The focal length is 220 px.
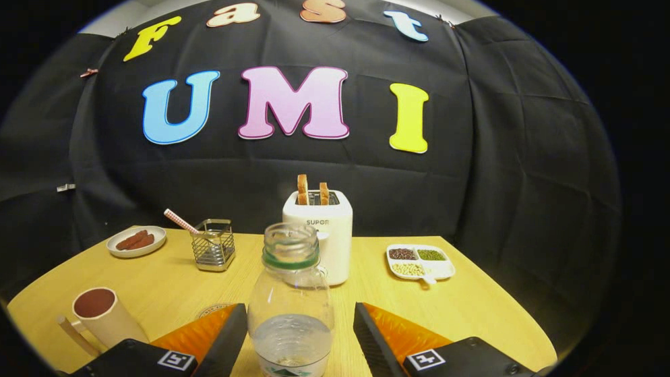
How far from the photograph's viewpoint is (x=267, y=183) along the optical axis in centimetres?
66.9

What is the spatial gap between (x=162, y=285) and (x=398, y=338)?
0.430m

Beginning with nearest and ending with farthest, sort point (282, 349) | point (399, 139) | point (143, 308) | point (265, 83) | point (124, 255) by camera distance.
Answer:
point (282, 349) → point (143, 308) → point (124, 255) → point (265, 83) → point (399, 139)

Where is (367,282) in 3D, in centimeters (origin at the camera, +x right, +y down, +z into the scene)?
(6.8, 20.4, 38.6)

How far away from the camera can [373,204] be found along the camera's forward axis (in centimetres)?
73.3

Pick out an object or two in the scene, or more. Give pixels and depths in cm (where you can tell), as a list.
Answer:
- wire holder [214,245]
- cream cup [106,317]
- white toaster [327,237]: 33.9 cm
- wooden table [472,303]: 29.9 cm
- clear plastic bottle [290,311]
- round coaster [211,309]

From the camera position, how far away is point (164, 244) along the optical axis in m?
0.472

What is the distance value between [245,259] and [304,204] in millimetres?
213

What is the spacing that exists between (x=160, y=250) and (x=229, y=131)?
1.522 feet

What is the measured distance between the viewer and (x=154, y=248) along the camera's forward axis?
417 mm

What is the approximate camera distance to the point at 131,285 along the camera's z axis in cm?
25.1

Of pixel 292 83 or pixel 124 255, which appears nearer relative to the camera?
pixel 124 255

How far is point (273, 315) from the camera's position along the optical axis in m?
0.102

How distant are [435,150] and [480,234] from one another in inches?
17.51

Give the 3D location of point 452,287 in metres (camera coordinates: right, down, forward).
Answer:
(0.249, 0.215, 0.360)

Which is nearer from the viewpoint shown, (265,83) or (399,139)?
(265,83)

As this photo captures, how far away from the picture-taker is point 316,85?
0.649m

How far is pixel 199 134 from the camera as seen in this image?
0.613 meters
